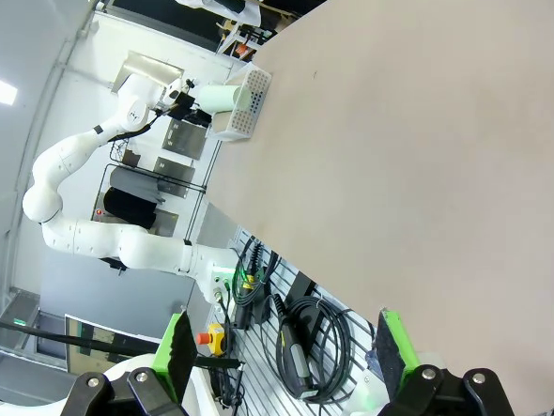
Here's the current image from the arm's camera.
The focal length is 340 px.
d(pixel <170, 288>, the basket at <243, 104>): 148.7 inches
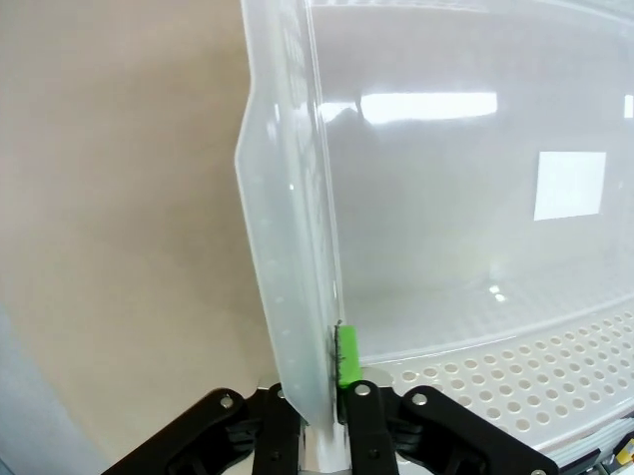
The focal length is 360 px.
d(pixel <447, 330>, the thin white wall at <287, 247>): 5.4 inches
